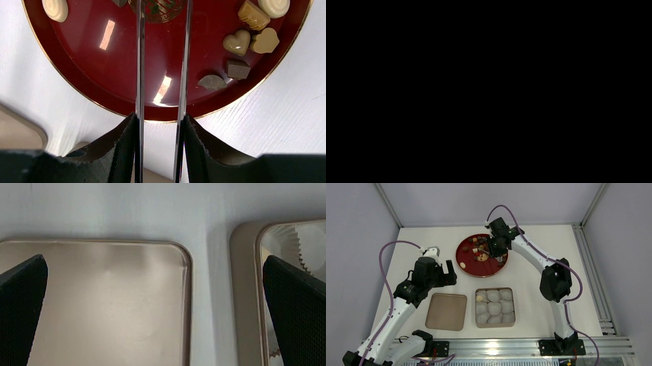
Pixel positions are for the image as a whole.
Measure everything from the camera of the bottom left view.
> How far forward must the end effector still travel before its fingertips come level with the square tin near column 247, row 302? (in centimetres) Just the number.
7.0
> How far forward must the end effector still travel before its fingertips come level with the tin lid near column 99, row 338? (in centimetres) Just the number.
4.4
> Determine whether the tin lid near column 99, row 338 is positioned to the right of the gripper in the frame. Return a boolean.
false
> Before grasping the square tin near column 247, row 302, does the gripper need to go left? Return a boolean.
false
